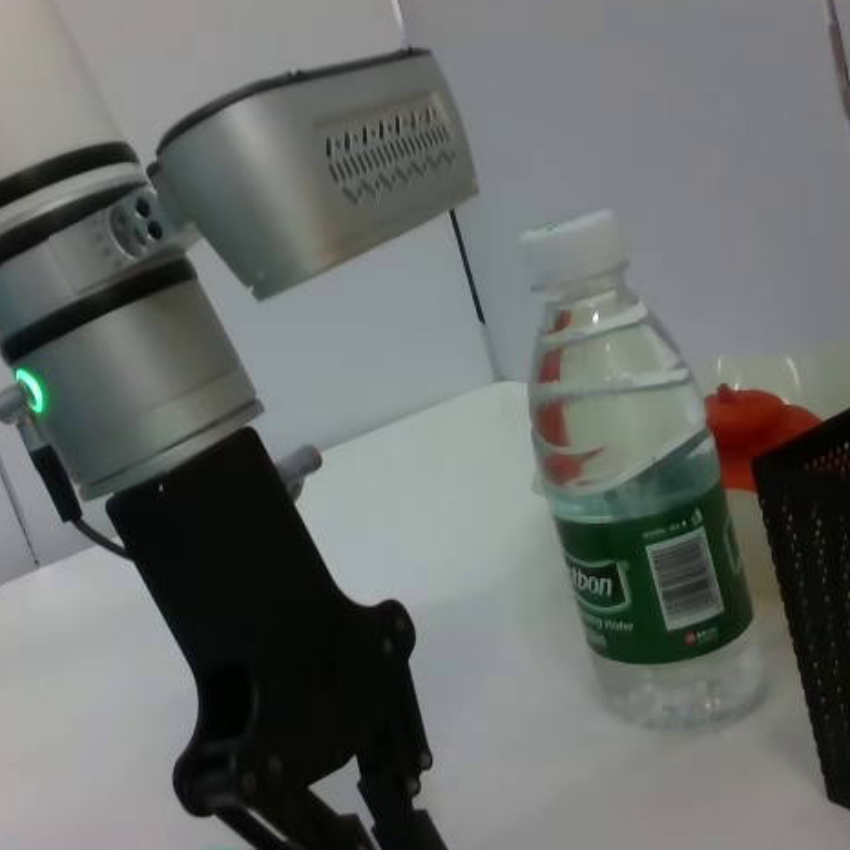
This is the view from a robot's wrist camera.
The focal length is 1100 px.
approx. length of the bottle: 178 mm
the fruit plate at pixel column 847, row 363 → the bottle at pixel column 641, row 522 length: 260 mm
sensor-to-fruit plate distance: 567 mm
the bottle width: 60 mm
